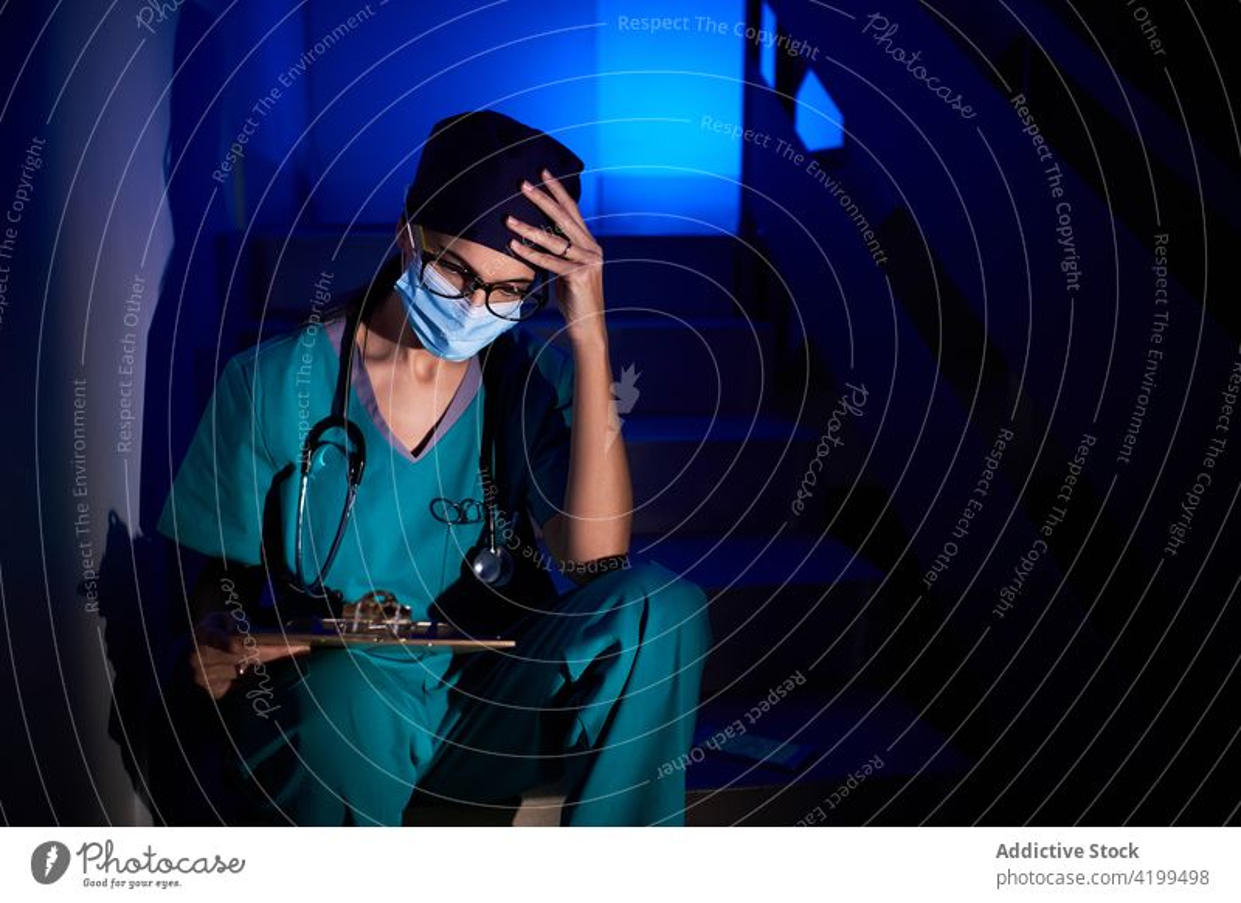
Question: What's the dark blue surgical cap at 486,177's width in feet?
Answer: 0.6

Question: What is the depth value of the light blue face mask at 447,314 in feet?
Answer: 6.3

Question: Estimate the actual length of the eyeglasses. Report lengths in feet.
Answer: 0.5

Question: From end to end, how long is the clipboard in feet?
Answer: 1.0

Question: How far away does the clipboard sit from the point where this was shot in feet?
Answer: 6.3

